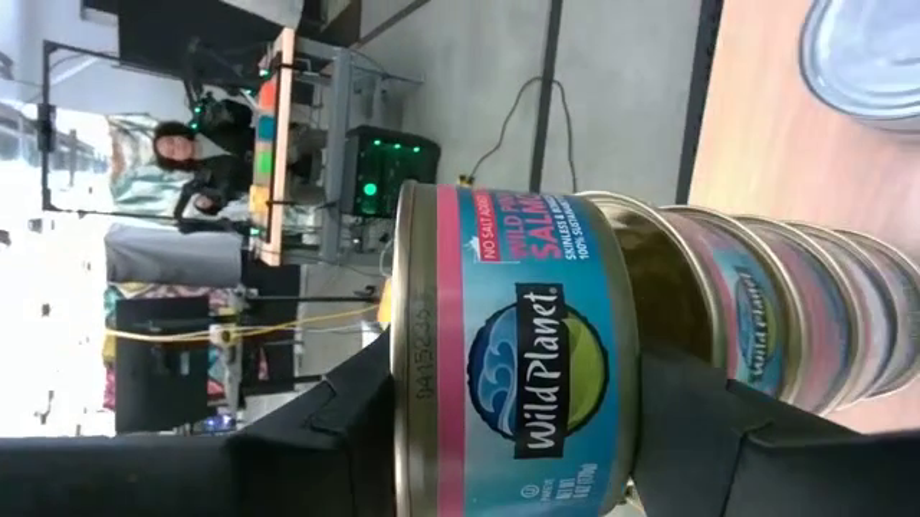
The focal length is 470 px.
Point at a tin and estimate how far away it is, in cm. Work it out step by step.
Position in the image: (515, 342)
Endpoints: (391, 349), (637, 349)
Size in the image = 637 - 391 = 246 px
Real size ≈ 4.3 cm
Distance from the camera = focal length · real size / size in the image = 470 · 4.3 / 246 = 8.2 cm
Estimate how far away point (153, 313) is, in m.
2.367
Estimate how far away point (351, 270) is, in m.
3.415
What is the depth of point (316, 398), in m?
0.068
